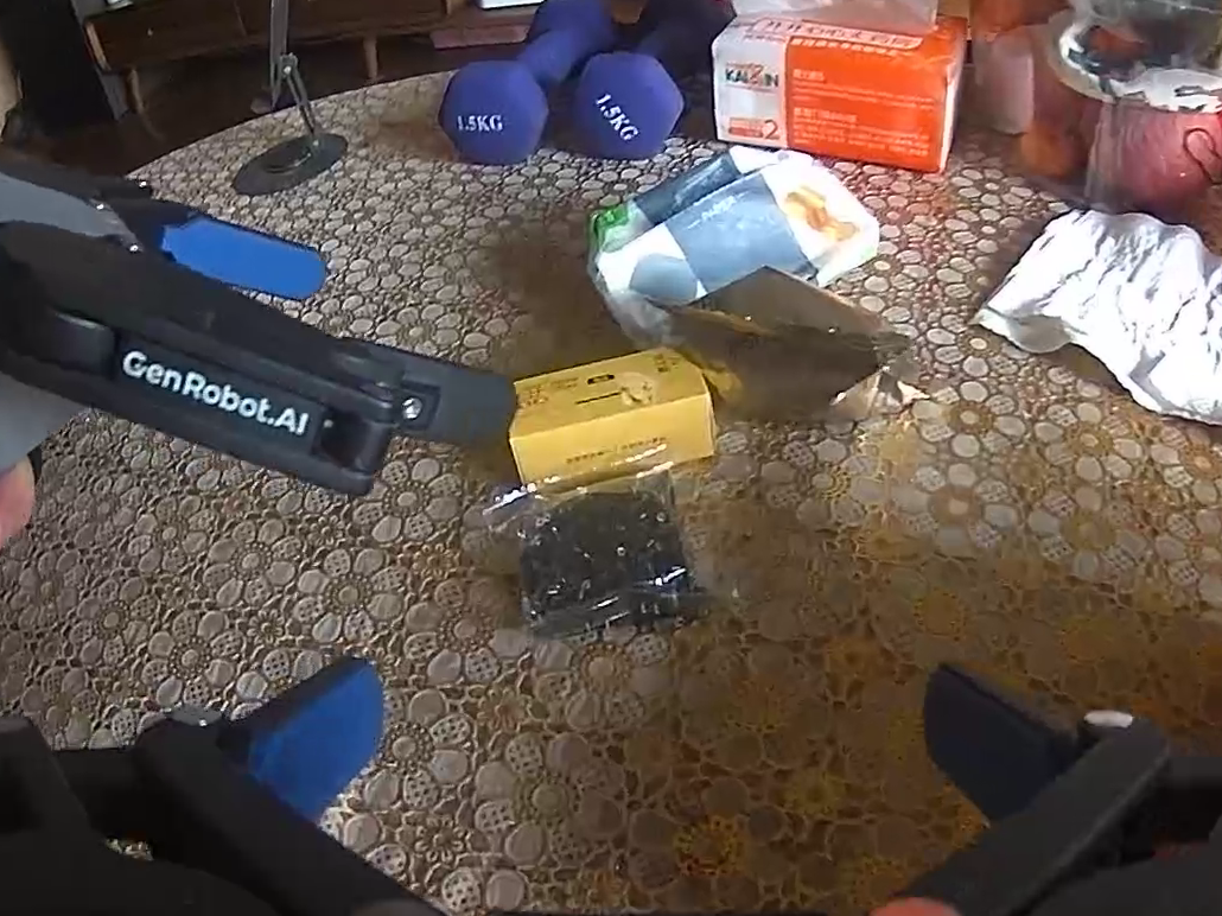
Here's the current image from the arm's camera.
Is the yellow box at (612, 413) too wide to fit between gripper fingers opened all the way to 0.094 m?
Nope.

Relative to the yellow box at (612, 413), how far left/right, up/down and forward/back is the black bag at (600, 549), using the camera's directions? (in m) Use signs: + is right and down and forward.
-0.003, 0.044, -0.019

